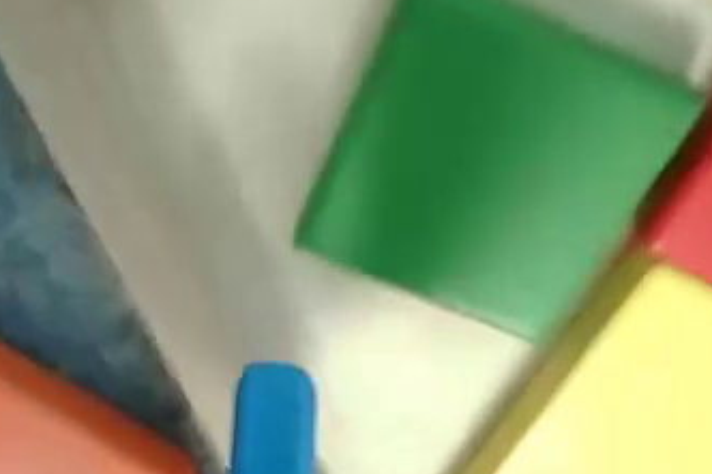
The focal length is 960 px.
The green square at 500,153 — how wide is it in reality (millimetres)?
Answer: About 37 millimetres across.
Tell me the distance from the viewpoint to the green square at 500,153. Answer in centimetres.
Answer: 11.4 centimetres.
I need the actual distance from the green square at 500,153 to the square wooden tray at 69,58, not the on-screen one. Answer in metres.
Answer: About 0.053 metres apart.
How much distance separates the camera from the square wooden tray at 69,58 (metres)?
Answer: About 0.116 metres from the camera.
